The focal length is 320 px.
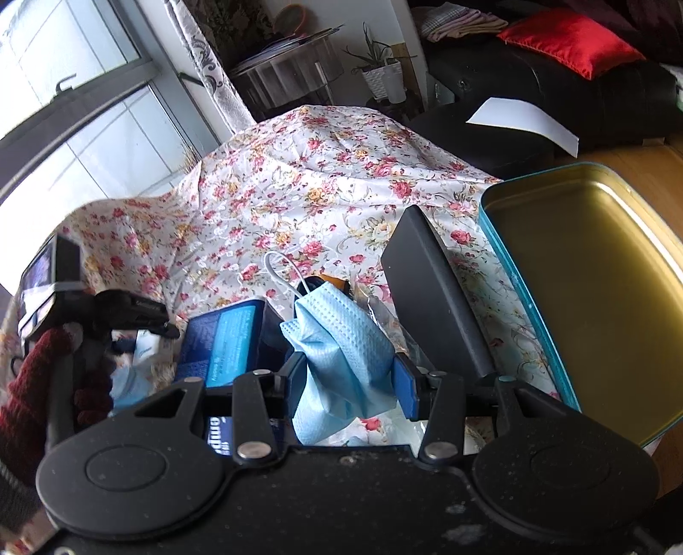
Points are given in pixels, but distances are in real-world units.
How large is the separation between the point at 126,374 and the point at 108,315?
0.099 m

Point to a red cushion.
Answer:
(572, 38)

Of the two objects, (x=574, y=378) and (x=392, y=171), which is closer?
(x=574, y=378)

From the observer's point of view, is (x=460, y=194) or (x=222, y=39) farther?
(x=222, y=39)

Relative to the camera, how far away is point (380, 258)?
32.1 centimetres

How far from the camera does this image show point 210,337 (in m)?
0.251

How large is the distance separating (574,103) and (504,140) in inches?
17.43

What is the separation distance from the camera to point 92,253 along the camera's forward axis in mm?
355

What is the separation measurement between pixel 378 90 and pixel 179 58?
80.0cm

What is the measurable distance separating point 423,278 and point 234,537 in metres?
0.210

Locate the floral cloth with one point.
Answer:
(320, 192)

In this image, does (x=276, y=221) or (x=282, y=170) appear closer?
(x=276, y=221)

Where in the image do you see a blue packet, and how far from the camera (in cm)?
[226,341], 24.2 cm

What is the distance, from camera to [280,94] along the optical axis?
29.20 inches

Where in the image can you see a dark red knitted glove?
(38, 366)

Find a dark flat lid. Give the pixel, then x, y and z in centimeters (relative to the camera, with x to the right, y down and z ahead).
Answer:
(435, 290), at (5.8, 0.6, 21.2)

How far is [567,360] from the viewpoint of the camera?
20.7cm

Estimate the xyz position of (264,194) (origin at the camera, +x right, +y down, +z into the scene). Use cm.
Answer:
(-14.0, -14.3, 49.3)

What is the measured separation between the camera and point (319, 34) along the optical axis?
2.305 feet

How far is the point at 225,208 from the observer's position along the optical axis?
518 millimetres

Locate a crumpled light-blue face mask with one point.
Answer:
[337, 354]

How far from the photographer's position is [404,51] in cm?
88.8

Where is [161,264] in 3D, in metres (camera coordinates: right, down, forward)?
(-0.284, -0.027, 0.422)
